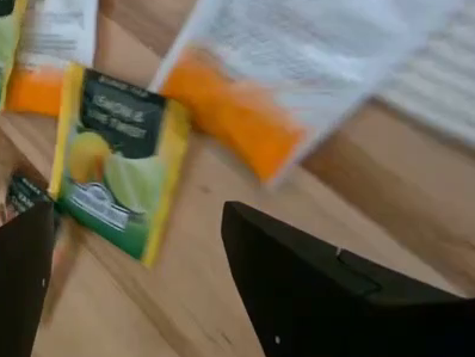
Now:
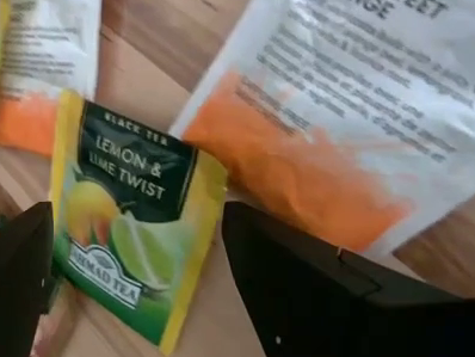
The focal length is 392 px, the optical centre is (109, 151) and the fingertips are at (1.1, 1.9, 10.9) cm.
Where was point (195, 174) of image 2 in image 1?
[167, 118]
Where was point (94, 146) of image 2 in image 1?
[92, 103]
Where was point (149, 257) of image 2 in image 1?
[134, 187]
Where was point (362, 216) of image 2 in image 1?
[279, 139]
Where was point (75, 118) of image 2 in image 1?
[78, 84]
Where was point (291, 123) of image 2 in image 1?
[232, 75]
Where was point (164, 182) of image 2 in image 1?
[145, 125]
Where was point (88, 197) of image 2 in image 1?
[87, 144]
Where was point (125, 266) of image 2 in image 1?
[116, 196]
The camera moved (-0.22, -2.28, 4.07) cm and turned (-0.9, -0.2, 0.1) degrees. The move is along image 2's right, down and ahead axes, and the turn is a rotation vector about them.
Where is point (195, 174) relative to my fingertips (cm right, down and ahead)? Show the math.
Match in image 1: (167, 118)
Lens distortion: small
With the camera's turn undone = (167, 118) rotated by (0.9, 0.2, -0.1) degrees = (168, 112)
Shift in y = 112 - 174 = -62 px
Pixels from centre = 112 - 151 = -39 px
Depth = (focal length × move down - pixels from centre × move ahead) / shift = (392 × (-2.28) - (-39) × 4.07) / (-62) = (-893.76 - (-158.73)) / (-62) = -735.03 / (-62) = 11.9 cm
Right of the camera = (x - centre x) × depth / focal length = (195 - 109) × 11.9 / 392 = 2.6 cm
Down from the camera = (y - centre y) × depth / focal length = (174 - 151) × 11.9 / 392 = 0.7 cm
Offset = (right, down, depth) - fingertips = (2.6, 0.7, 11.9) - (1.1, 1.9, 10.9) = (1.5, -1.2, 1.0) cm
Between the fingers? maybe
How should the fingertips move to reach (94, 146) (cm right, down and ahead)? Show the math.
Match in image 1: (92, 103)
Lens distortion: small
With the camera's turn undone = (92, 103) rotated by (0.9, 0.2, -0.1) degrees = (93, 97)
Shift in y = 97 - 146 = -49 px
Pixels from centre = 97 - 151 = -54 px
Depth = (focal length × move down - pixels from centre × move ahead) / shift = (392 × (-2.28) - (-54) × 4.07) / (-49) = (-893.76 - (-219.78)) / (-49) = -673.98 / (-49) = 13.8 cm
Right of the camera = (x - centre x) × depth / focal length = (94 - 109) × 13.8 / 392 = -0.5 cm
Down from the camera = (y - centre y) × depth / focal length = (146 - 151) × 13.8 / 392 = -0.2 cm
Offset = (right, down, depth) - fingertips = (-0.5, -0.2, 13.8) - (1.1, 1.9, 10.9) = (-1.6, -2.1, 2.9) cm
Between the fingers? no
